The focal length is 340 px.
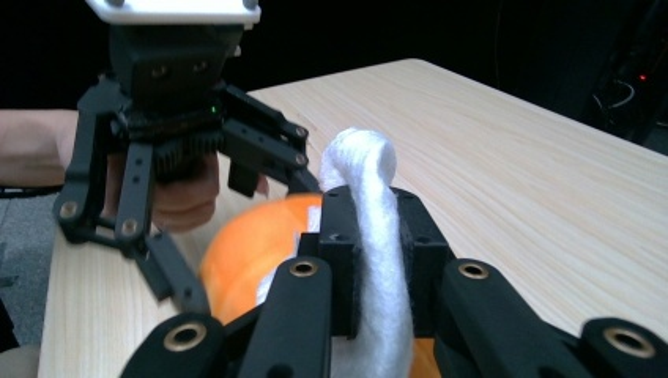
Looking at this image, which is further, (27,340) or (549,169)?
(27,340)

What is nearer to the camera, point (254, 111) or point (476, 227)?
point (254, 111)

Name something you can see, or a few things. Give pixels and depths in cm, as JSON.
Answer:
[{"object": "toy", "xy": [252, 243], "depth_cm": 10.9}, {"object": "wipe", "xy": [363, 166], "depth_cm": 10.4}]

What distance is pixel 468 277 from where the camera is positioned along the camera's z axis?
0.216 ft

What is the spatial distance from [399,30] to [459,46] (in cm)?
36.9

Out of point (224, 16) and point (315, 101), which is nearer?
point (224, 16)

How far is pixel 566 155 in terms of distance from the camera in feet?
1.292

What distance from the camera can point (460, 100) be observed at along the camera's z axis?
1.713ft

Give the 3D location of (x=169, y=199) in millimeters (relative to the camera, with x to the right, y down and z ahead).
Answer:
(-93, 6, 193)

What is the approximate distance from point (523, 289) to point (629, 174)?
0.228 m

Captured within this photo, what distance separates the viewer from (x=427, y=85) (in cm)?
57.1

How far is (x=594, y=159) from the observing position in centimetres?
38.5

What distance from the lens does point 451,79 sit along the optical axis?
0.591 m

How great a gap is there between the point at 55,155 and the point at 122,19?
0.162 m

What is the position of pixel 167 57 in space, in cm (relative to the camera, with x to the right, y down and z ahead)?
(-6.7, -5.3, 13.7)

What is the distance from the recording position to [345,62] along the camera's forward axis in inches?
39.69

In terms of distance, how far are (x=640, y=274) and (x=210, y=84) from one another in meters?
0.327

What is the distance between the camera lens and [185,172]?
0.198 m
